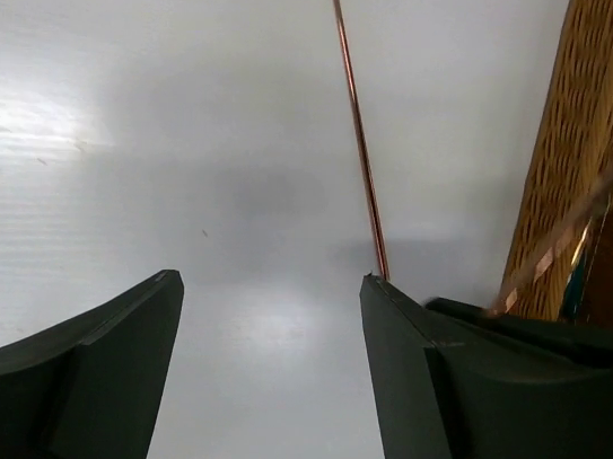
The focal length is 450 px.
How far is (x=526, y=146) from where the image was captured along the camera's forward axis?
411 mm

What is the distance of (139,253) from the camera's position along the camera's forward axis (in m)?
0.298

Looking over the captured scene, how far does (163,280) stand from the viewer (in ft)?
0.432

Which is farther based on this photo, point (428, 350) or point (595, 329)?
point (595, 329)

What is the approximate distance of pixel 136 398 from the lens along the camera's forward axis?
0.106m

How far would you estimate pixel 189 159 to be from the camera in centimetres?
29.7

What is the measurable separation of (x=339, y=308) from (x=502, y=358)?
0.952ft

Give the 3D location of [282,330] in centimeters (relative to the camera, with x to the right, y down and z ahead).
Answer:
(-1.9, 8.1, 35.4)

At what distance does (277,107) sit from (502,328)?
0.666 ft

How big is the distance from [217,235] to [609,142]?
1.276 feet

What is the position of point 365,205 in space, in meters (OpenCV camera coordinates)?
(0.047, -0.019, 0.359)

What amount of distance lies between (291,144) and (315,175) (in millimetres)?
30

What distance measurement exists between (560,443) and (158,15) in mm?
297

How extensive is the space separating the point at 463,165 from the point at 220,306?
0.775 ft

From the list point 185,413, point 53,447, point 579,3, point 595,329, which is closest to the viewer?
point 53,447

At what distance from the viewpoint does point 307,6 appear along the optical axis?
0.306m

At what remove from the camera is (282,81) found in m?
0.311

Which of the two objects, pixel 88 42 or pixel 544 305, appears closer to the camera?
pixel 88 42

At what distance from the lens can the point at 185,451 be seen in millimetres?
344

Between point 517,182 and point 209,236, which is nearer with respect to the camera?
point 209,236

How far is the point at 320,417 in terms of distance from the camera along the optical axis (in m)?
0.388

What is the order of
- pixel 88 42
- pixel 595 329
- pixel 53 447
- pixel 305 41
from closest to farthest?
pixel 53 447
pixel 595 329
pixel 88 42
pixel 305 41

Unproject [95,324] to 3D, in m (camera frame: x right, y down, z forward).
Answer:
(-0.046, 0.021, 0.094)
